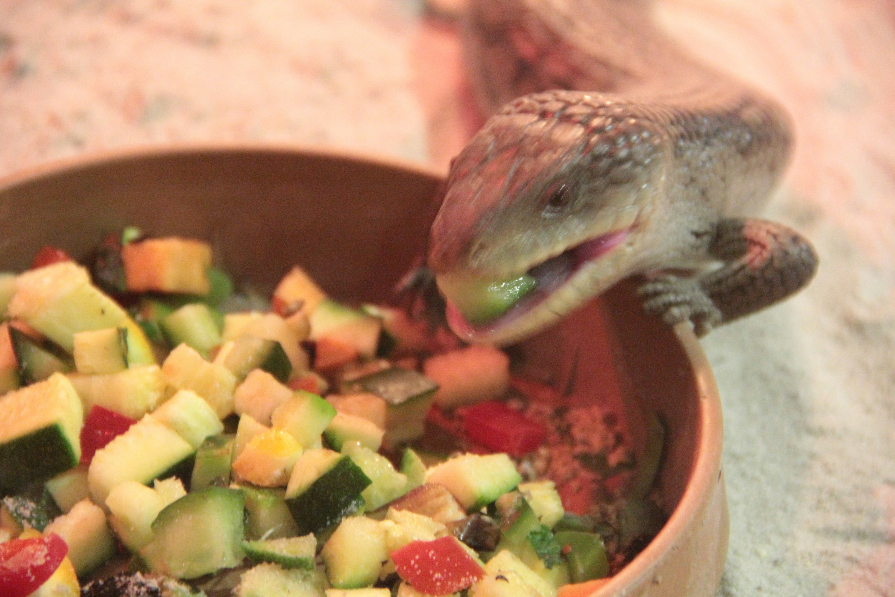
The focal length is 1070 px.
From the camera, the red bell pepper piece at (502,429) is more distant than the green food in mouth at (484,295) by 0.032 m.
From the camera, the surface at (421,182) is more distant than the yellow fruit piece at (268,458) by 0.058 m.
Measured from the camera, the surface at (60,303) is 0.182 m away.
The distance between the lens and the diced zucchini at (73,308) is 0.182 m.
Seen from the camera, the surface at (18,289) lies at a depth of 0.187 m.
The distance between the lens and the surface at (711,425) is 0.164 m.
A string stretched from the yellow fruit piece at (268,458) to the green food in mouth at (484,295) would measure 0.042 m.
